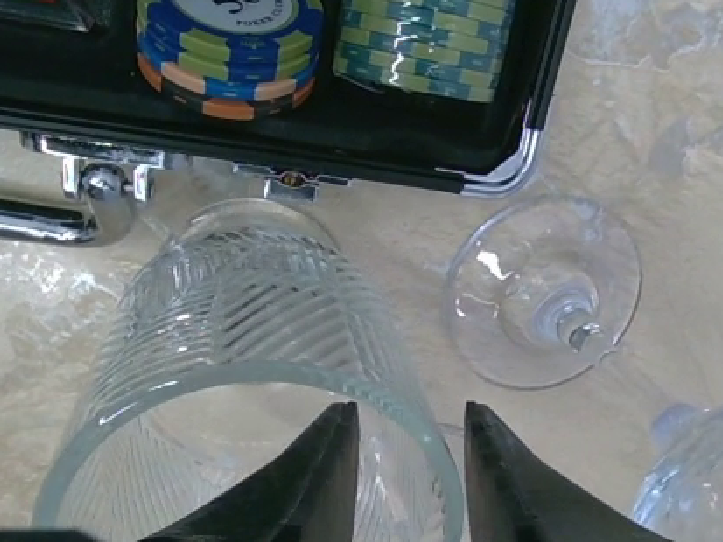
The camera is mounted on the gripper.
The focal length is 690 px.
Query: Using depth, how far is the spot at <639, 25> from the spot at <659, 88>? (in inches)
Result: About 0.8 in, straight-line.
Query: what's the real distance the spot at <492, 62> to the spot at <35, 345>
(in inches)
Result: I'd say 6.0 in.
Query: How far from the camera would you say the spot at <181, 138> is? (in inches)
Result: Roughly 6.3 in from the viewpoint.
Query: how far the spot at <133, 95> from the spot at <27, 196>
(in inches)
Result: roughly 2.3 in
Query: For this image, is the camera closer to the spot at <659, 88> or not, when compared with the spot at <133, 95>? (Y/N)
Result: N
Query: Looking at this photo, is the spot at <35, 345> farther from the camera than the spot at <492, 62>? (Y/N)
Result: Y
